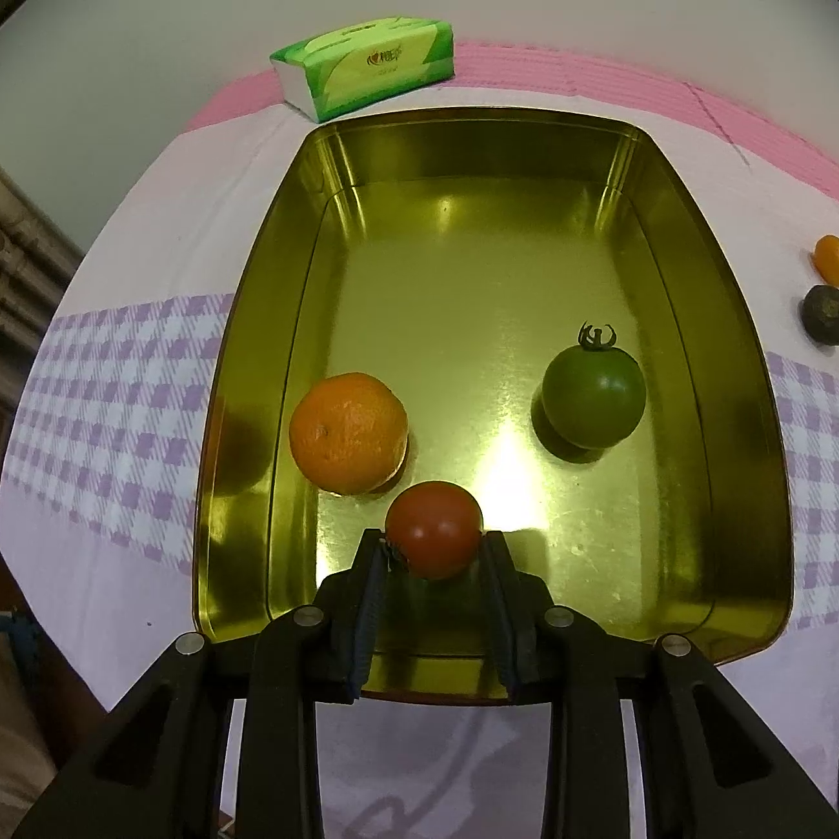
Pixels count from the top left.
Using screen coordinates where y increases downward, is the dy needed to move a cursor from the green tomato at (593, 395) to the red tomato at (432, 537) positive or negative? positive
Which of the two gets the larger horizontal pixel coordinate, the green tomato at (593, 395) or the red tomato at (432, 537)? the green tomato
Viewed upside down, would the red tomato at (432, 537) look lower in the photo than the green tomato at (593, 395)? no
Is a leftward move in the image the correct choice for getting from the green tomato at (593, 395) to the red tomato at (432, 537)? yes
